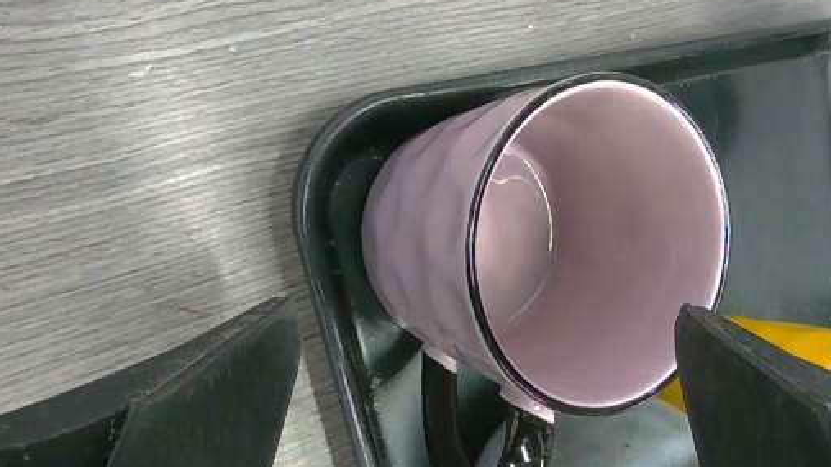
Give me the side offset to the pink cup, measured from the fingertips. Tell me briefly.
=> Probably 21 mm right.
Work out how far left or right the black tray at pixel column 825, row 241 is from the claw. Tell me briefly.
=> Should be 187 mm right.
Depth estimate for the pink cup, please. Answer in a sentence.
=> I'd say 250 mm.
How far past the fingertips, in the pointing direction, is the black tray? Tell me briefly.
=> Around 146 mm forward.
